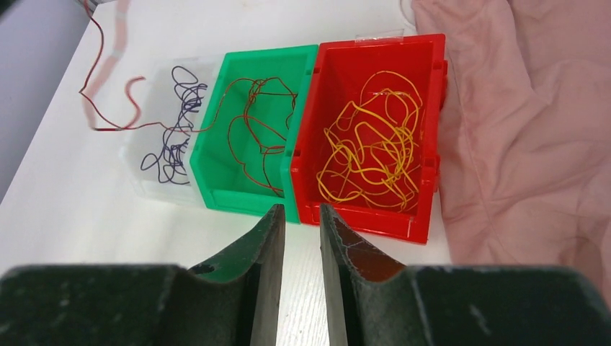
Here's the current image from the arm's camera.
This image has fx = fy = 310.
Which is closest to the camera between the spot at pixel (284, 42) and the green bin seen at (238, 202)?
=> The green bin seen at (238, 202), I think.
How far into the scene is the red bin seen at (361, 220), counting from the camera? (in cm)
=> It's about 28.0cm away.
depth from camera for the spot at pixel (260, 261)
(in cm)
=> That's 8.0cm.
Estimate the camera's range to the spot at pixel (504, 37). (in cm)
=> The spot at pixel (504, 37) sits about 26.9cm away.
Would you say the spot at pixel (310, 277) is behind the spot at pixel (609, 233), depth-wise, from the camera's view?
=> Yep.
